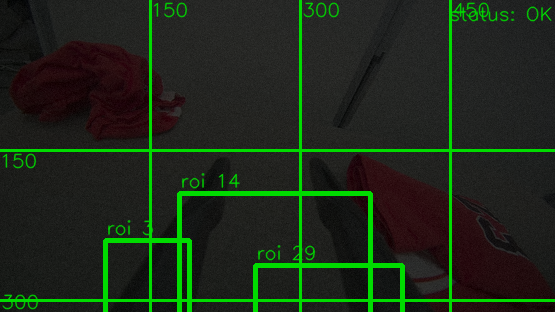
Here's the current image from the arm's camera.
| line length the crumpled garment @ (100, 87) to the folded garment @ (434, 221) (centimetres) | 43 |
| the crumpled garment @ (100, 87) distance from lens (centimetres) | 26 |
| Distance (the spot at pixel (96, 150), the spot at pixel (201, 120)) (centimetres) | 14 |
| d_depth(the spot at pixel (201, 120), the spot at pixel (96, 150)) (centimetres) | 10 |
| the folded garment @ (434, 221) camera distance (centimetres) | 23 |
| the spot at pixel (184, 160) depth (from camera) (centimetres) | 26 |
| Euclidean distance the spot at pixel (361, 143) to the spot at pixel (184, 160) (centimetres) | 32 |
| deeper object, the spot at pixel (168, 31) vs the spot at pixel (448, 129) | spot at pixel (448, 129) |
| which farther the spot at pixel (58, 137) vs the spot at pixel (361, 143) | spot at pixel (361, 143) |
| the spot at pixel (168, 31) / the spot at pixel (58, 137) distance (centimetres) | 52 |
